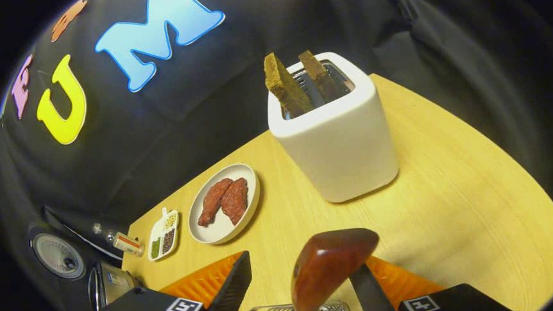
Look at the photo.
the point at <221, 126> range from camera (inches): 23.2
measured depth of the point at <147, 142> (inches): 21.8
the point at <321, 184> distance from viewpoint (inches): 9.5
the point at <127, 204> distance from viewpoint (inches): 25.2
